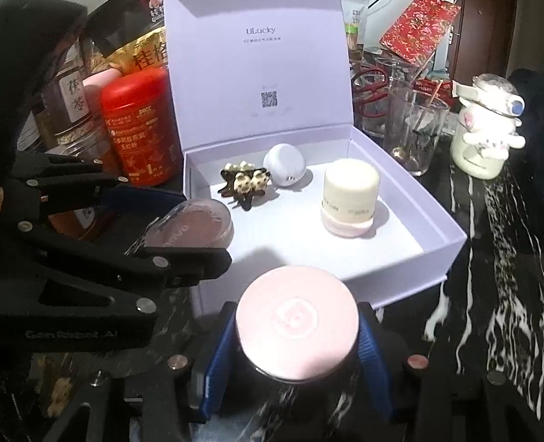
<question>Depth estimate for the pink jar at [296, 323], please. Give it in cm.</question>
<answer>10.2</answer>
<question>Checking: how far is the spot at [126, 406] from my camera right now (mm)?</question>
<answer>62</answer>
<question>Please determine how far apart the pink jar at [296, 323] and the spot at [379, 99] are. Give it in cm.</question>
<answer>38.1</answer>
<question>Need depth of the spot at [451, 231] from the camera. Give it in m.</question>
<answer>0.210</answer>
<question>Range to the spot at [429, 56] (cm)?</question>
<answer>57.8</answer>
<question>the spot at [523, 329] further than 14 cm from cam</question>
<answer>Yes.</answer>
